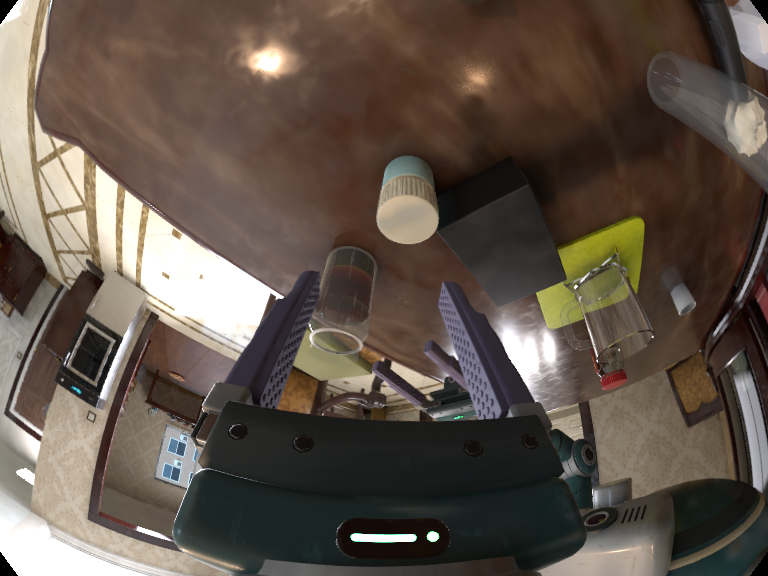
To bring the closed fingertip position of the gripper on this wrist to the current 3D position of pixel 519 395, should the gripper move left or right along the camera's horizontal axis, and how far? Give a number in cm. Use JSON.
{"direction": "right", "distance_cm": 4.7}

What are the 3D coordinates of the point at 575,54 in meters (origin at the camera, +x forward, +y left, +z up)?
(0.133, -0.157, 0.191)

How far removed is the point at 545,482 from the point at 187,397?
7.052 meters

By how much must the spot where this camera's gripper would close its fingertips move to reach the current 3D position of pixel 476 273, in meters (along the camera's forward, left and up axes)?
(0.102, -0.095, 0.015)

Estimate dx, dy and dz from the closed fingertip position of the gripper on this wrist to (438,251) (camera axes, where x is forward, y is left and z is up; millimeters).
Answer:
(158, -66, 44)

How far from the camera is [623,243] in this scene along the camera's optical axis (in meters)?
0.268

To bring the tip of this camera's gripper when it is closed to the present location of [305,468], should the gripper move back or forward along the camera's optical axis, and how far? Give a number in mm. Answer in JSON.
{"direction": "back", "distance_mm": 123}

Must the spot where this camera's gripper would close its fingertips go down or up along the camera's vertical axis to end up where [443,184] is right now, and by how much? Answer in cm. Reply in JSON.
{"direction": "up", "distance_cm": 10.1}

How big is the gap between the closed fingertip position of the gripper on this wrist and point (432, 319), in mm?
287

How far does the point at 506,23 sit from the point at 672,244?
386 mm

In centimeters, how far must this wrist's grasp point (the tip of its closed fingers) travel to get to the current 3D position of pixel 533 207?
14.6

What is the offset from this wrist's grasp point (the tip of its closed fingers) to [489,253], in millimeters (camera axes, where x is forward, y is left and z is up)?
(80, -100, 33)

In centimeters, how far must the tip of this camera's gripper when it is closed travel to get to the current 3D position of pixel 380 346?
37.3

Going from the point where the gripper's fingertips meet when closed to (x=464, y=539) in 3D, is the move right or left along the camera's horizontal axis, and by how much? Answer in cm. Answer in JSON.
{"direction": "right", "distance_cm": 1.6}

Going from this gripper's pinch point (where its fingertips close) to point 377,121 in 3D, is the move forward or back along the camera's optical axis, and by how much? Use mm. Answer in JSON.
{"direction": "forward", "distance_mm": 43}

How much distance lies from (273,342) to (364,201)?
0.214 meters

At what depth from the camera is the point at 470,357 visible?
0.108 metres

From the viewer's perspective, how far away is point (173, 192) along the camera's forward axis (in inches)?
10.62

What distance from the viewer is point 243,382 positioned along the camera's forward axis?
76 millimetres

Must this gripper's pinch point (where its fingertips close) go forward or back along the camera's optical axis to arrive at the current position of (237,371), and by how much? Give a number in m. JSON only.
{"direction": "back", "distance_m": 0.088}
